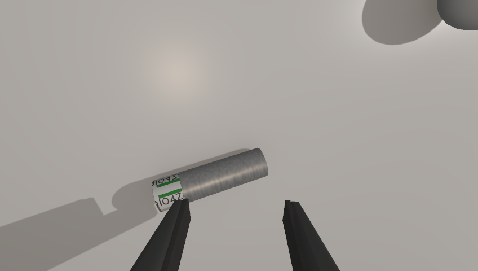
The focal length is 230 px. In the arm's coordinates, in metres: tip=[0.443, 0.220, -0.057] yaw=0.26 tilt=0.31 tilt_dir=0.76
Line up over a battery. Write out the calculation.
Battery: at (209, 178)
Where the gripper would land: (226, 185)
Offset right in the picture ≈ -0.010 m
Offset up in the picture ≈ 0.006 m
Picture right, in the arm's axes = (cos(yaw), sin(yaw)) = (cos(0.26), sin(0.26)) = (0.966, 0.257)
Picture up, in the arm's axes = (-sin(yaw), cos(yaw)) = (-0.257, 0.966)
Move = offset right × picture right + offset up × picture up = -0.010 × (0.966, 0.257) + 0.006 × (-0.257, 0.966) = (-0.011, 0.003) m
Target = tip + move = (0.443, 0.220) + (-0.011, 0.003) = (0.432, 0.223) m
Distance to move = √((-0.011)² + 0.003²) = 0.011 m
Lined up to begin with (within 0.02 m)? 0.011 < 0.02, so yes
